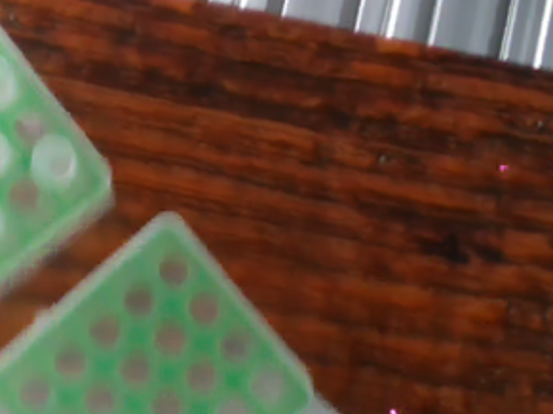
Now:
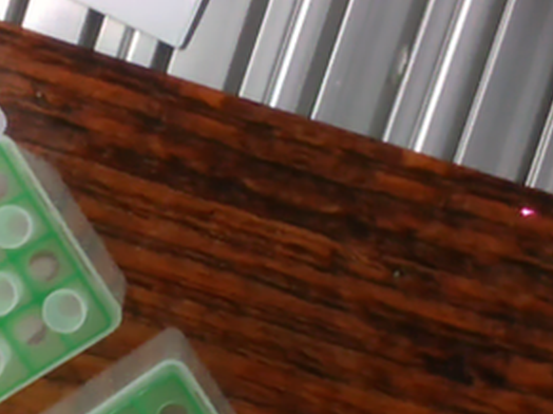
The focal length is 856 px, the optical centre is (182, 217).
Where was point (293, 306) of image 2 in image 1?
[284, 202]
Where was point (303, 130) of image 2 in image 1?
[275, 27]
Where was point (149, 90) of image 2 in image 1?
[119, 3]
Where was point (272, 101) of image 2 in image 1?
[242, 2]
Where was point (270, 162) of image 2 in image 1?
[246, 62]
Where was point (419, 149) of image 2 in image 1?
[390, 34]
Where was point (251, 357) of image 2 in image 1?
[248, 258]
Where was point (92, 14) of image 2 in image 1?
out of view
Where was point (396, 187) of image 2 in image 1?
[372, 73]
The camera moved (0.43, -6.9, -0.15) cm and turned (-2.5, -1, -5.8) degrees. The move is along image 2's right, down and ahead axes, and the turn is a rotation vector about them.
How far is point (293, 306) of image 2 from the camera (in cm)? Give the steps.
Same point in image 1: (284, 202)
Lens distortion: small
Without the rotation = (284, 202) rotated by (2.5, 1, 5.8) degrees = (302, 176)
Shift in y = 176 - 306 = -130 px
Pixels from centre = 176 - 217 = -41 px
Depth = (focal length * move down - pixels from centre * move ahead) / shift = (856 * (-6.9) - (-41) * (-0.15)) / (-130) = (-5906.4 - 6.15) / (-130) = -5912.55 / (-130) = 45.5 cm
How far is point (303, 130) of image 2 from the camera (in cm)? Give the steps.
Same point in image 1: (275, 27)
Lens distortion: small
Without the rotation = (275, 27) rotated by (2.5, 1, 5.8) degrees = (312, -2)
Shift in y = -2 - 130 = -132 px
Pixels from centre = -2 - 217 = -219 px
Depth = (focal length * move down - pixels from centre * move ahead) / shift = (856 * (-6.9) - (-219) * (-0.15)) / (-132) = (-5906.4 - 32.85) / (-132) = -5939.25 / (-132) = 45.0 cm
